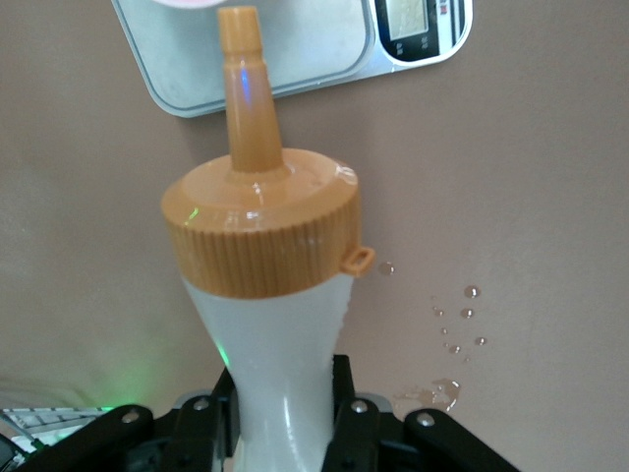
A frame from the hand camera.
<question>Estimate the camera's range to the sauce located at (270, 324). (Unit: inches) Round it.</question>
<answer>4 inches</answer>
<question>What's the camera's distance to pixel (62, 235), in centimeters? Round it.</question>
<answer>36 centimeters</answer>
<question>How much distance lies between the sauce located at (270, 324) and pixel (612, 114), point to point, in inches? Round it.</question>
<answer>10 inches</answer>
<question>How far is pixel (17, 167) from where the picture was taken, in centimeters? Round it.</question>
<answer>33 centimeters</answer>
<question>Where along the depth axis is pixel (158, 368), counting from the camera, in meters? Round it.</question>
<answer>0.44 meters</answer>
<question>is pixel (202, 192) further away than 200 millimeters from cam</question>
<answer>No</answer>
